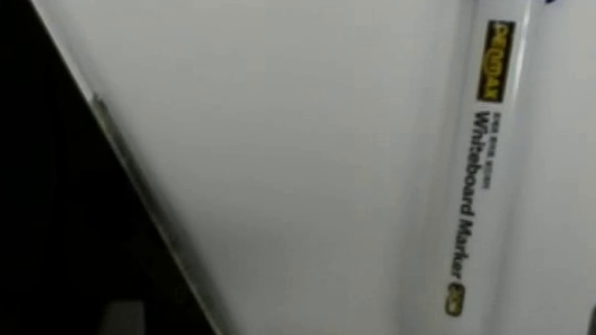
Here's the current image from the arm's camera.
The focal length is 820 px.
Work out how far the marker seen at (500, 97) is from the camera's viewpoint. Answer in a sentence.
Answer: It's roughly 0.213 metres from the lens.
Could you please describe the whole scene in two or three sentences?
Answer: A white whiteboard marker with printed lettering lies on a plain, pale surface, towards the right of the view. The surface has a slanted edge on the left, beyond which it is very dark. The image is slightly blurry.
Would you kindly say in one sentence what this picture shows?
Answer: The picture shows a close view of a whiteboard marker on a pale surface beside a dark area.
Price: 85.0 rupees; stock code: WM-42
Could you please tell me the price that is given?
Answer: The price given is 85.0 rupees.
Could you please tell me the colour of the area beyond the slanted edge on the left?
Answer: Mostly black
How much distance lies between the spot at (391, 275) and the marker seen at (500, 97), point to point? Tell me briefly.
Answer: 0.054 metres
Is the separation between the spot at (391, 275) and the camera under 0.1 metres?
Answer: No.
